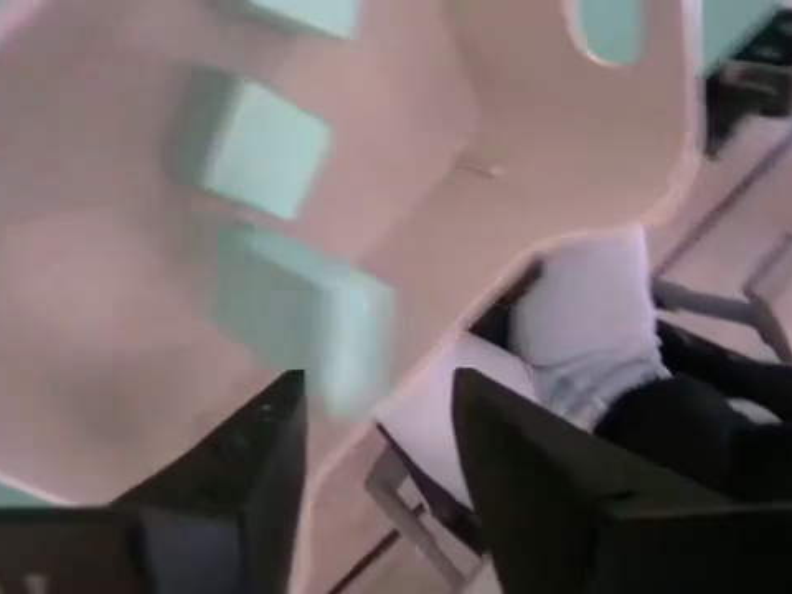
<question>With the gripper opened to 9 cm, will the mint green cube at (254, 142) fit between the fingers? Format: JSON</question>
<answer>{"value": true}</answer>
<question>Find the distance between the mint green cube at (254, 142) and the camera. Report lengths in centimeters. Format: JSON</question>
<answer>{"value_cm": 15.2}</answer>
